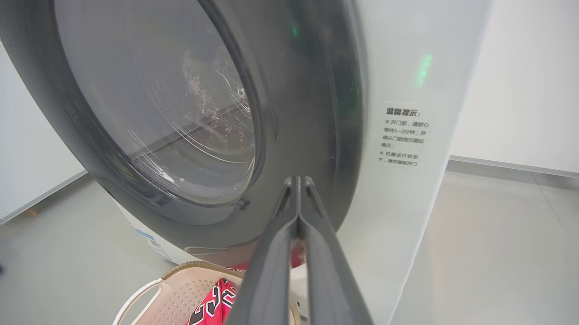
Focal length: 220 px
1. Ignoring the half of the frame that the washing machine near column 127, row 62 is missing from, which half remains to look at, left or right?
left
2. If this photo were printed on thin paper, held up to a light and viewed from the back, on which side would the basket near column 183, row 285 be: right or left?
right
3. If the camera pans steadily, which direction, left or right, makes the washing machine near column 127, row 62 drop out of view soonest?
right
